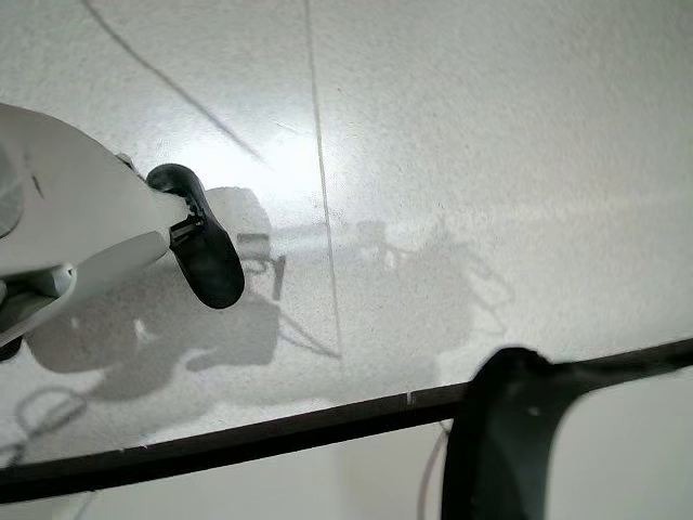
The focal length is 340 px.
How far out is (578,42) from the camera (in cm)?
28.3

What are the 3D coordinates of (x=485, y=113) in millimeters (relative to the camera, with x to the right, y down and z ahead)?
(130, -102, 277)

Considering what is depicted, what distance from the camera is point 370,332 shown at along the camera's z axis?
0.875 feet

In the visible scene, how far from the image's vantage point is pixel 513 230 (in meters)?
0.276

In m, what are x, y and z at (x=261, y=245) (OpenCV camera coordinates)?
(-0.048, 0.004, 0.263)

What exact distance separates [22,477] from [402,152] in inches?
14.73

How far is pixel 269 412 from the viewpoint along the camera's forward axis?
0.860 ft

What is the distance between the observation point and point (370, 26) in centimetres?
27.1

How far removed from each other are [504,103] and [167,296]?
0.996ft

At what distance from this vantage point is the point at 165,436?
0.259 meters

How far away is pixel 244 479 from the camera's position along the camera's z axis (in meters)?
0.252

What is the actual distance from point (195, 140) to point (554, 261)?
29.8cm

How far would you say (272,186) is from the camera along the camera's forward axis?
0.864ft

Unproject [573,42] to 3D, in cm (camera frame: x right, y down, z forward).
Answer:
(20.2, -16.0, 28.2)

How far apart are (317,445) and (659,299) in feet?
0.978

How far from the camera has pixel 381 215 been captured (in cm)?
26.9

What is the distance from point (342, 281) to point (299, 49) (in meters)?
0.182

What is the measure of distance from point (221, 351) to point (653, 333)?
1.136 feet
